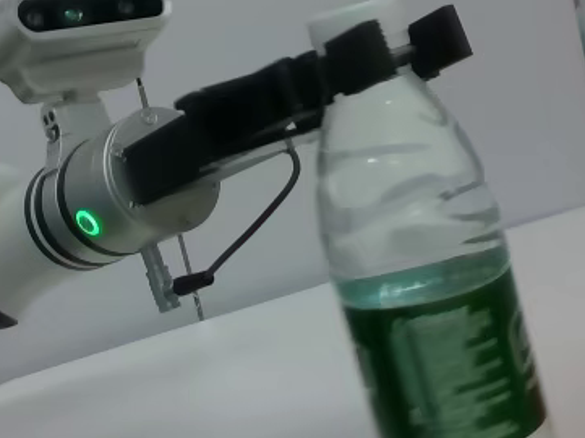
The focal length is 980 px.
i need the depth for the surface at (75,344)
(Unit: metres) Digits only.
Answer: 0.875
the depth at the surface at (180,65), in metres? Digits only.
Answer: 0.852
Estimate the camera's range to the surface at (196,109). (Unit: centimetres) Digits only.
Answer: 38.5
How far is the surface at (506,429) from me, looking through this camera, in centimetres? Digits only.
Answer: 36.4
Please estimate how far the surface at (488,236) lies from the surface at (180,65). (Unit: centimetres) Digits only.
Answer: 53.9
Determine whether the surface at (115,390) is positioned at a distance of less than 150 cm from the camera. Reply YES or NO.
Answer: YES.
